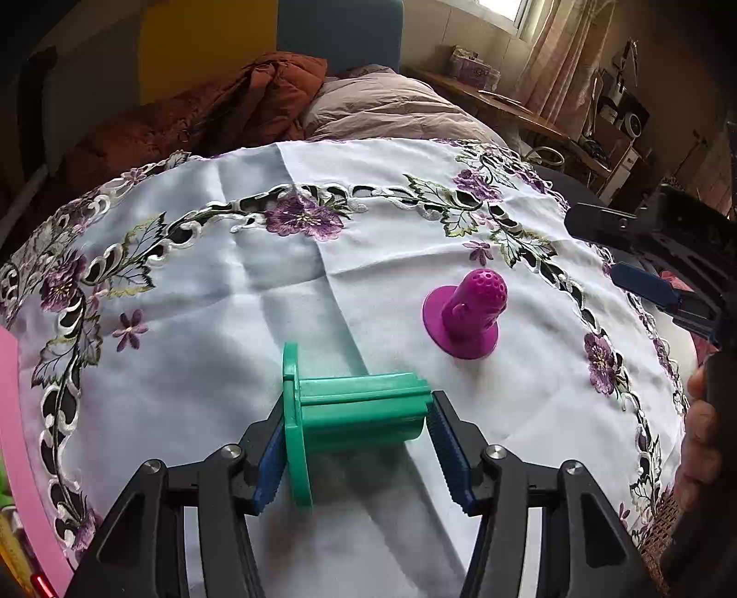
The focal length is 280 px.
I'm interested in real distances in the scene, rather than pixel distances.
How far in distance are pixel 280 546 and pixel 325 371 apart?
9.4 centimetres

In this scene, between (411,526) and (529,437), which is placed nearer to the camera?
(411,526)

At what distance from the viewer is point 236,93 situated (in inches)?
14.23

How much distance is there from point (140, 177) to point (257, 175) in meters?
0.16

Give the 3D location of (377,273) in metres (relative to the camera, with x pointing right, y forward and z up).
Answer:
(0.011, 0.189, 0.033)

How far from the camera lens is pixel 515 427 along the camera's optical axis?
14.6 cm

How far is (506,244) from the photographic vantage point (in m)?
0.24

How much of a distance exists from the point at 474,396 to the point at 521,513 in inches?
4.41

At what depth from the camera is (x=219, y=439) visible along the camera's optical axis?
0.380 ft

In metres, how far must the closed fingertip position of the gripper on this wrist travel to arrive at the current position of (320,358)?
0.03

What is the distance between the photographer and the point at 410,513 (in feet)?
0.37

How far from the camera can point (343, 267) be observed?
0.18 m

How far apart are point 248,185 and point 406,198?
14.4cm

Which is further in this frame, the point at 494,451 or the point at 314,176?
the point at 314,176

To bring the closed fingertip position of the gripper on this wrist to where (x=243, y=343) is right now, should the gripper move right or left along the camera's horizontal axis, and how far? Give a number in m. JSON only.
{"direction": "left", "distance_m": 0.064}

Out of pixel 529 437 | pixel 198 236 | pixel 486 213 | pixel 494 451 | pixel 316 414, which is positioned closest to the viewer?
pixel 494 451

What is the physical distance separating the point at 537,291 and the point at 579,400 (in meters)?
0.10

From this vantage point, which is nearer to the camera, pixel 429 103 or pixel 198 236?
pixel 198 236

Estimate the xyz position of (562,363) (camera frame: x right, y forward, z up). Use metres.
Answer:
(0.154, 0.177, -0.032)

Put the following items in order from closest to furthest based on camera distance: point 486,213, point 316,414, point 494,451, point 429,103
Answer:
point 494,451
point 316,414
point 486,213
point 429,103

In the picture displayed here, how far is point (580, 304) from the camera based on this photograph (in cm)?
21.6

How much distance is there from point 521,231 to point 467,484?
27.6 cm

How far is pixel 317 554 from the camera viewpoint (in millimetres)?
95

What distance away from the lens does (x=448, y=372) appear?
0.526 ft

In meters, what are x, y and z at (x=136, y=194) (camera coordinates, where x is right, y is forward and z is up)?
(-0.229, 0.198, 0.129)

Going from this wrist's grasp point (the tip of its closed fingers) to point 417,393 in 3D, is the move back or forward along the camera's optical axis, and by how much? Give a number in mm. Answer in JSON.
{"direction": "back", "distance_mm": 21}

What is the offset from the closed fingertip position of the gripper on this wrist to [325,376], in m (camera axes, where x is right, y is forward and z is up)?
(-0.019, 0.014, 0.006)
